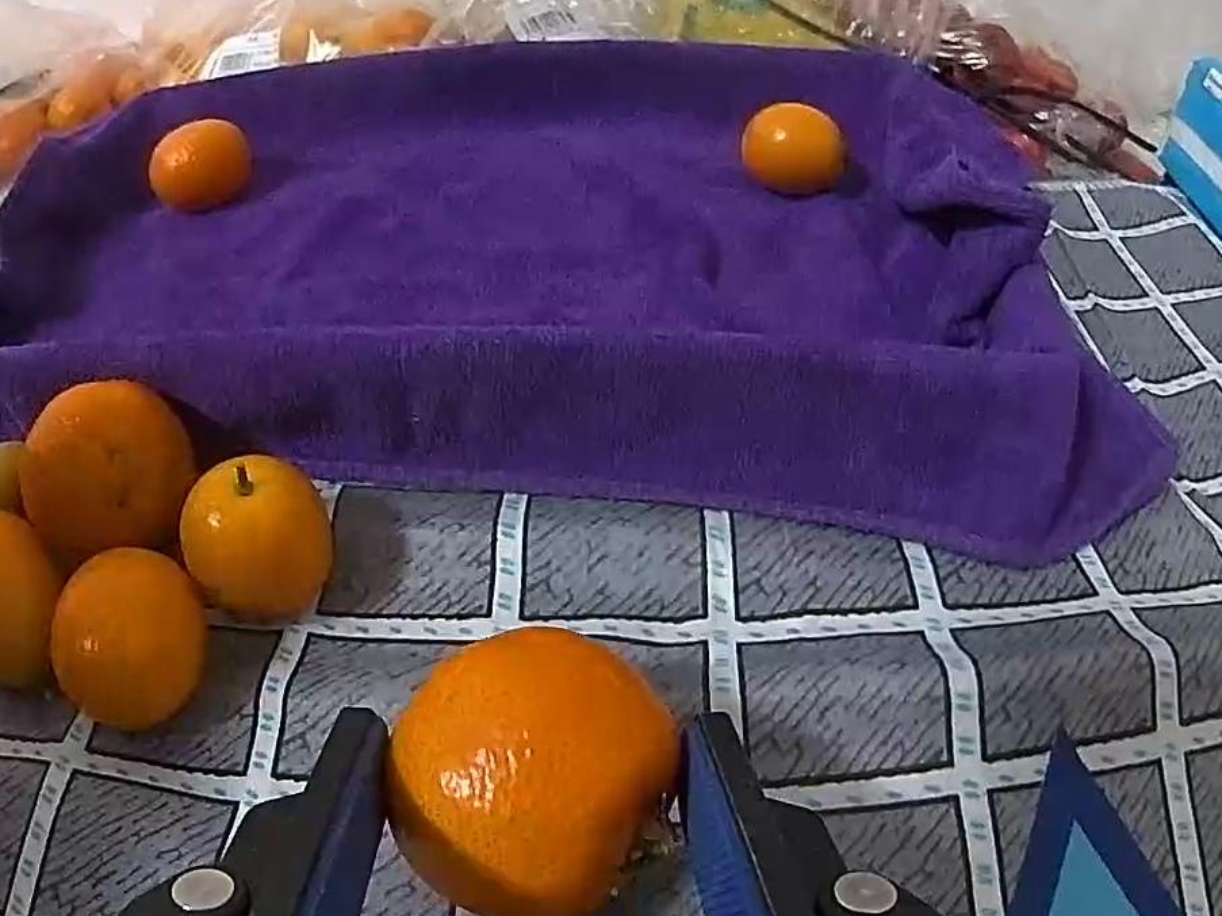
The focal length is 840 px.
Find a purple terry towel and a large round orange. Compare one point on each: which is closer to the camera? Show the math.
Purple terry towel: at (521, 269), depth ≈ 23.6 cm
Large round orange: at (529, 751), depth ≈ 9.9 cm
Depths: 9.9 < 23.6
Answer: large round orange
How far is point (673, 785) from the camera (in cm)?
10.6
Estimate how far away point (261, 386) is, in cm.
17.3
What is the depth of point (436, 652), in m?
0.156
